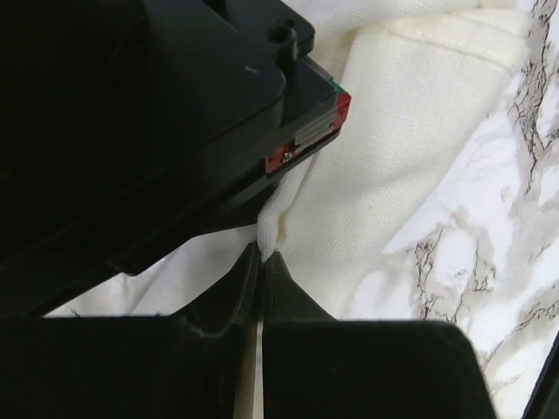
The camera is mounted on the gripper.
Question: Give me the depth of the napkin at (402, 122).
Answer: Approximately 14.0 cm.

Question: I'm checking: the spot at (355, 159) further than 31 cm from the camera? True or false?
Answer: False

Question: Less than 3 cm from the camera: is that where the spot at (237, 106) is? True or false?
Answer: False

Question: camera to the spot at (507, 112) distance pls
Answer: Estimated at 17.2 cm.

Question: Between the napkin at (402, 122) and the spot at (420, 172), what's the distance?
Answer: Looks like 2.5 cm.

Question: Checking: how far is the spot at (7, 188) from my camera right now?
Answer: Roughly 3.9 cm from the viewpoint.

